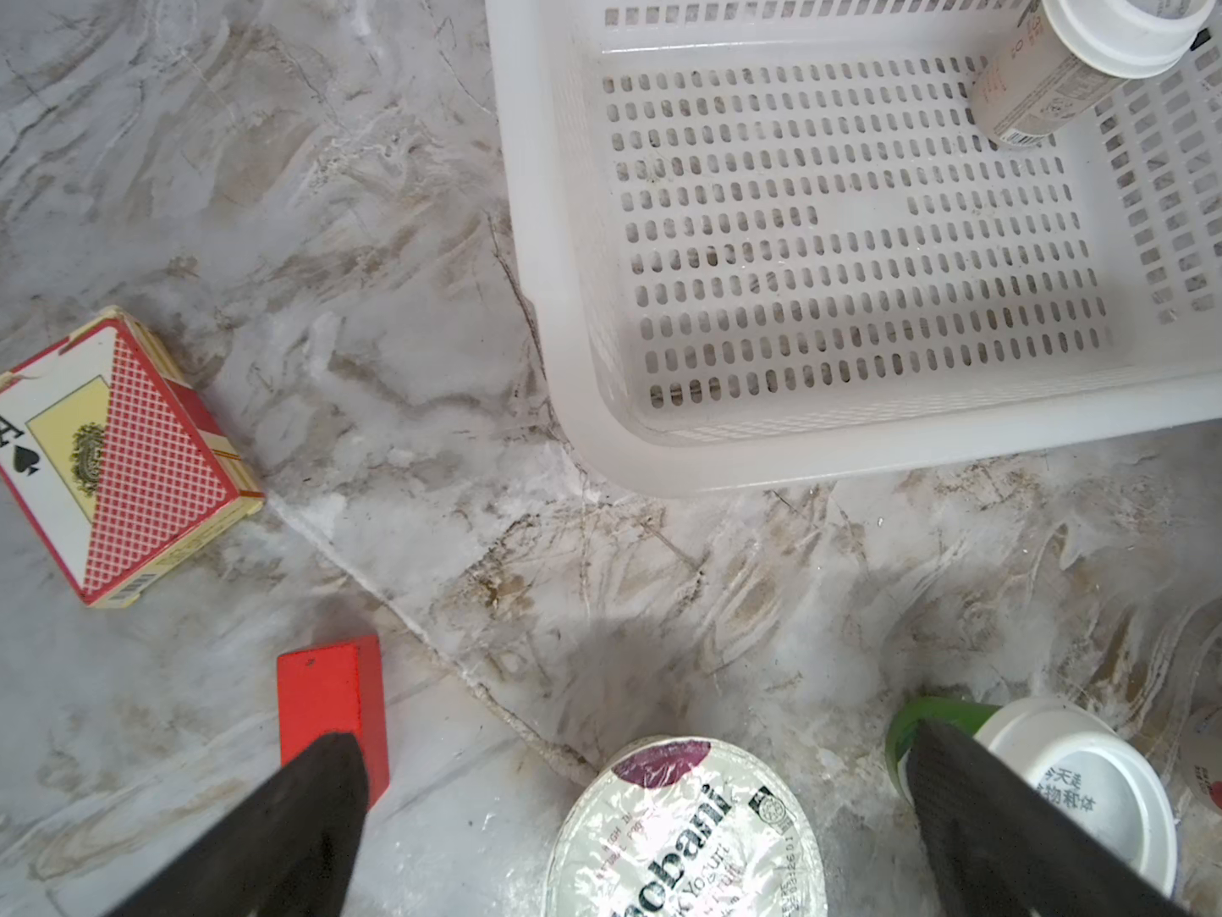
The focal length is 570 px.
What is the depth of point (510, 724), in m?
0.237
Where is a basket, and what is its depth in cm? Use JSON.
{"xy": [825, 291], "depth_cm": 28.2}
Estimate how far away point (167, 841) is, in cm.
21.6
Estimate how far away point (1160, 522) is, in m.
0.289
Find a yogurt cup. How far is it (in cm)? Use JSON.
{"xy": [684, 842], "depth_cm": 18.8}
